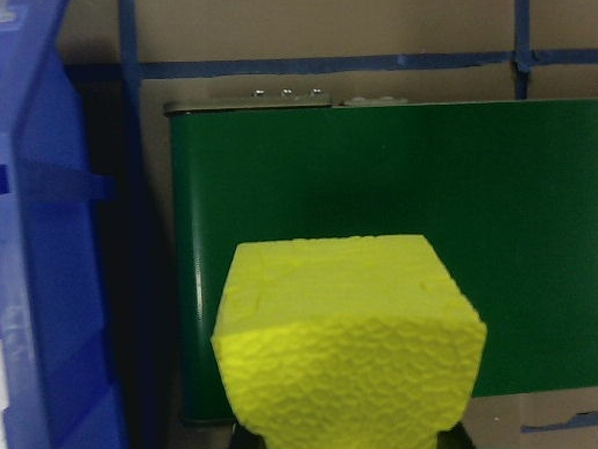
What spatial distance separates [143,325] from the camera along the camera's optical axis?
1.084 feet

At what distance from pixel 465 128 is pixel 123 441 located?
25.0 cm

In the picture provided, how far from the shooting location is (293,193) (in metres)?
0.258

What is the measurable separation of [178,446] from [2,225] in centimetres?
19.4

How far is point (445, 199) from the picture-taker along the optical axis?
263 millimetres

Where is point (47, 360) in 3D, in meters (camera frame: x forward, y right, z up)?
(0.219, -0.102, -0.055)

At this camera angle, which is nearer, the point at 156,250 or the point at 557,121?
the point at 557,121

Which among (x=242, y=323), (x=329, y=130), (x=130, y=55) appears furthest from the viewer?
(x=130, y=55)

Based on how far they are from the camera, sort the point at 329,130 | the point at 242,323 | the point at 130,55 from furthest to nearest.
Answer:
the point at 130,55 > the point at 329,130 > the point at 242,323

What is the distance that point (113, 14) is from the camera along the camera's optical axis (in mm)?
322

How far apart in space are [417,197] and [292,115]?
72mm

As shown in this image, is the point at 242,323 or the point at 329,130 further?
the point at 329,130

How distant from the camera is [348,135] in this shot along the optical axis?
0.257 meters

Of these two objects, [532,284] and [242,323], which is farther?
[532,284]

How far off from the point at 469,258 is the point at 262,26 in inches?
7.24

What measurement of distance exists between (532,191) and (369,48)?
0.439 feet

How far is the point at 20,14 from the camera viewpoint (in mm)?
259

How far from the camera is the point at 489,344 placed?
10.60 inches

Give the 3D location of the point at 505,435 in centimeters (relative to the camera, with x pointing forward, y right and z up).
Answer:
(35.0, 13.5, -13.8)

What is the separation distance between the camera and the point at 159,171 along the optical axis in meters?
0.329

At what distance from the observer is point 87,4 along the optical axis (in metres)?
0.320

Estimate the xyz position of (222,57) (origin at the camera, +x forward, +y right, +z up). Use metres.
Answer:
(0.327, -0.046, 0.101)

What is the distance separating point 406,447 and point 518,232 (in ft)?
0.537
